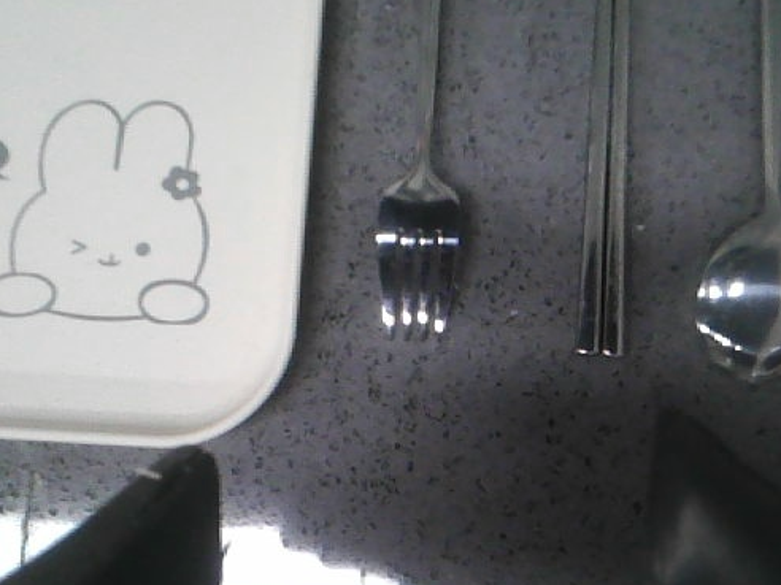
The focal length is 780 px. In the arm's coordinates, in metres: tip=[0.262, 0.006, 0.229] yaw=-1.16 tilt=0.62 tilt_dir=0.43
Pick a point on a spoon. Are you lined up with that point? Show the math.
Spoon: at (759, 316)
Going straight down, the gripper lands at: (451, 495)
Gap right in the picture ≈ 0.093 m
Gap up in the picture ≈ 0.050 m
Picture right, in the arm's axes = (cos(yaw), sin(yaw)) = (cos(-1.16), sin(-1.16)) = (0.399, -0.917)
Picture up, in the arm's axes = (-sin(yaw), cos(yaw)) = (0.917, 0.399)
Move = gap right × picture right + gap up × picture up = 0.093 × (0.399, -0.917) + 0.050 × (0.917, 0.399) = (0.083, -0.065) m
Goal = tip + move = (0.262, 0.006) + (0.083, -0.065) = (0.345, -0.059) m
Length of the move = √(0.083² + (-0.065)²) = 0.105 m
Lined up (within 0.02 m)? 0.105 ≥ 0.02, so no
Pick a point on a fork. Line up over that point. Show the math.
Fork: at (421, 210)
Going straight down, the gripper lands at: (451, 495)
Gap right in the picture ≈ -0.007 m
Gap up in the picture ≈ 0.085 m
Picture right, in the arm's axes = (cos(yaw), sin(yaw)) = (cos(-1.16), sin(-1.16)) = (0.399, -0.917)
Picture up, in the arm's axes = (-sin(yaw), cos(yaw)) = (0.917, 0.399)
Move = gap right × picture right + gap up × picture up = -0.007 × (0.399, -0.917) + 0.085 × (0.917, 0.399) = (0.075, 0.040) m
Goal = tip + move = (0.262, 0.006) + (0.075, 0.040) = (0.337, 0.046) m
Length of the move = √(0.075² + 0.040²) = 0.085 m
Already lined up (within 0.02 m)? 0.085 ≥ 0.02, so no
